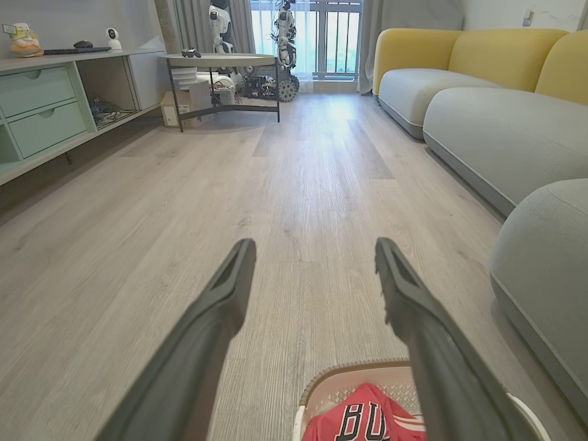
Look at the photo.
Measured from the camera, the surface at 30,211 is 124.6 centimeters away.
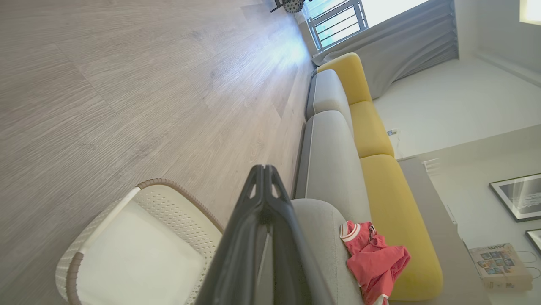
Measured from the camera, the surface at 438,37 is 298.7 centimeters away.
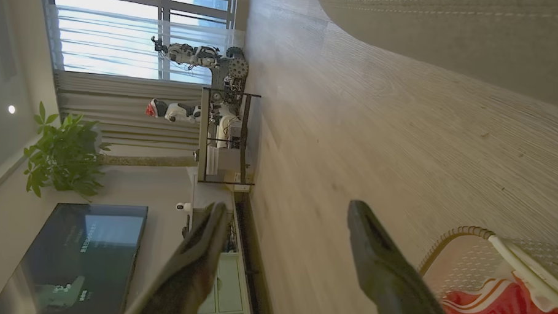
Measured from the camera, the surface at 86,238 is 248.7 centimeters away.
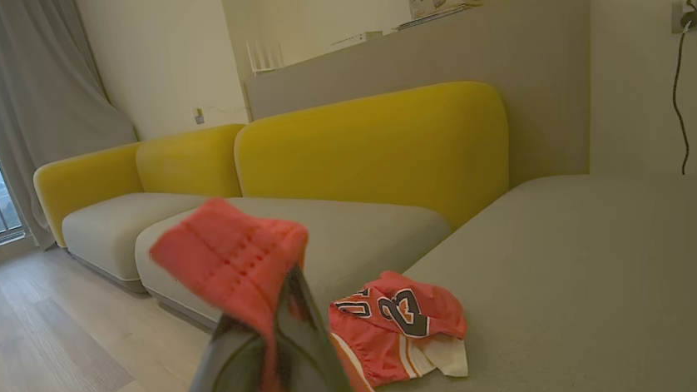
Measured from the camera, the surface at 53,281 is 213.8 centimeters away.
